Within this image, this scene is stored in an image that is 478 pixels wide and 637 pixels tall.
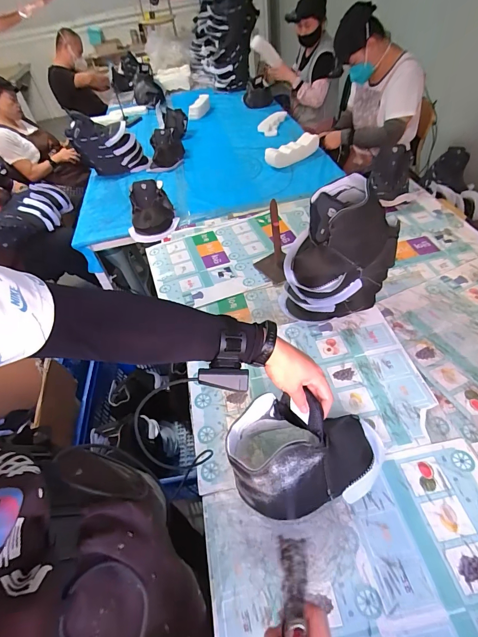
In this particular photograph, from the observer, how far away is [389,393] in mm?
753

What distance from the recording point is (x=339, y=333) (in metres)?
0.889

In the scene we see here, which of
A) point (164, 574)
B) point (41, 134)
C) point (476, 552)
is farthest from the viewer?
point (41, 134)

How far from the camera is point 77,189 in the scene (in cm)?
211.6

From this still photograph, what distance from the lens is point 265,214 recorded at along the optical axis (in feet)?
4.331

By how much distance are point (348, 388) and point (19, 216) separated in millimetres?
1617

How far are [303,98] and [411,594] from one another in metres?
2.612

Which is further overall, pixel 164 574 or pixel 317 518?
pixel 317 518

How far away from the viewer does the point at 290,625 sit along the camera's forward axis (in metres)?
0.300

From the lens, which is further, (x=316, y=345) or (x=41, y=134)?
(x=41, y=134)

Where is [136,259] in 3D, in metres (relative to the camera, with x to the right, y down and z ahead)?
(-0.682, -0.394, 2.227)

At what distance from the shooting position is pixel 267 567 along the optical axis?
56.9 cm

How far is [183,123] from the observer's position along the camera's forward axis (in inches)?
75.60

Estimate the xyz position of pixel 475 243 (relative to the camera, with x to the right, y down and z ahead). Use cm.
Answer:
(76.3, -24.4, 108.1)

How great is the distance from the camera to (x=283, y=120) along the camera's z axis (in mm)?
2054

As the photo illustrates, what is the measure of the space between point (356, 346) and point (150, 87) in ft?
7.405

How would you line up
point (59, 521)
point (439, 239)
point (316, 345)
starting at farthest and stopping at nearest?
point (439, 239)
point (316, 345)
point (59, 521)

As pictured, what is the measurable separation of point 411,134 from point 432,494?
1924mm

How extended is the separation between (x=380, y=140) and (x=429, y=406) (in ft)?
5.222

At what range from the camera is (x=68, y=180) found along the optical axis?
2121 millimetres

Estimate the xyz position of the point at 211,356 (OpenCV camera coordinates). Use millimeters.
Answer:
(-38, 52, 461)

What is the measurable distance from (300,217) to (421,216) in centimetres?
43.2

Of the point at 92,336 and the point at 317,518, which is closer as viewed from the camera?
the point at 92,336
